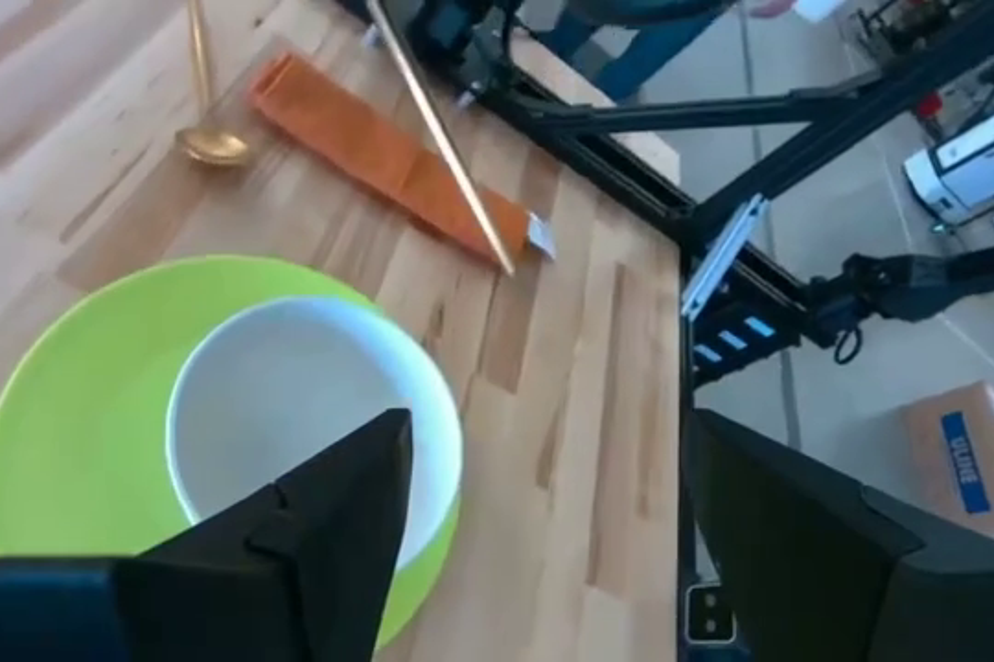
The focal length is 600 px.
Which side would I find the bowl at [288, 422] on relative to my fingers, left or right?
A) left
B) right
A
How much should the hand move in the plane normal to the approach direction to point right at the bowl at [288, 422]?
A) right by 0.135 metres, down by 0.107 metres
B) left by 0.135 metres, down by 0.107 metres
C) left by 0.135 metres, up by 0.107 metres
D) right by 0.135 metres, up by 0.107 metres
B
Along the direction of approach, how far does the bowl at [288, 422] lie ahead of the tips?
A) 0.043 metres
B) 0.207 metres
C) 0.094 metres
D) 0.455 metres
B
